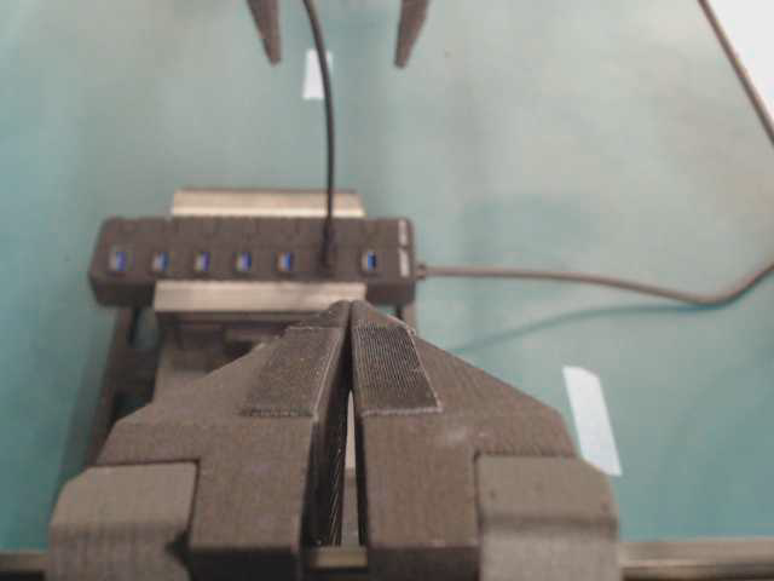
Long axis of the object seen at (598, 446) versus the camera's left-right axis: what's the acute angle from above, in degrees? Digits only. 86
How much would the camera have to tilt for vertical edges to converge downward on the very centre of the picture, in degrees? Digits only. 38
